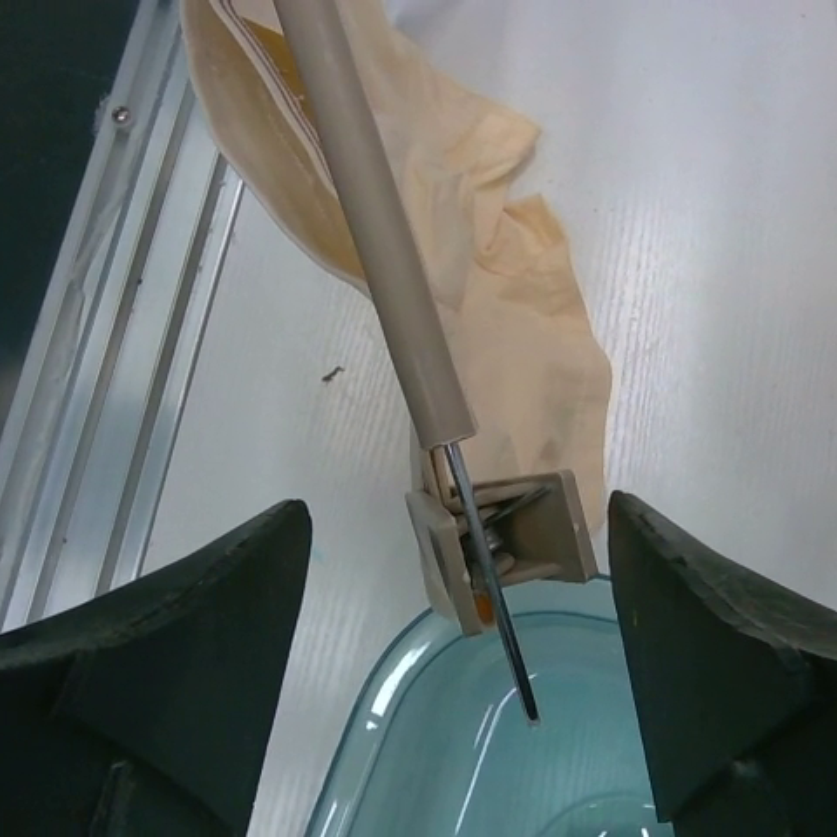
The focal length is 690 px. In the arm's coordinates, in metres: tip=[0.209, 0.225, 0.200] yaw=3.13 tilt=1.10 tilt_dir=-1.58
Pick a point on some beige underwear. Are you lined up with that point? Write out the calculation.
Beige underwear: at (534, 367)
Spot straight below the gripper: (457, 512)
Offset right in the picture ≈ 0.028 m
Offset up in the picture ≈ 0.089 m
Picture right, in the arm's axes = (cos(yaw), sin(yaw)) = (cos(3.13), sin(3.13)) = (-1.000, 0.012)
Picture up, in the arm's axes = (-sin(yaw), cos(yaw)) = (-0.012, -1.000)
Move = offset right × picture right + offset up × picture up = 0.028 × (-1.000, 0.012) + 0.089 × (-0.012, -1.000) = (-0.029, -0.089) m
Goal = tip + move = (0.209, 0.225) + (-0.029, -0.089) = (0.180, 0.136) m
Length of the move = √((-0.029)² + (-0.089)²) = 0.094 m
Lined up (within 0.02 m)? 0.094 ≥ 0.02, so no
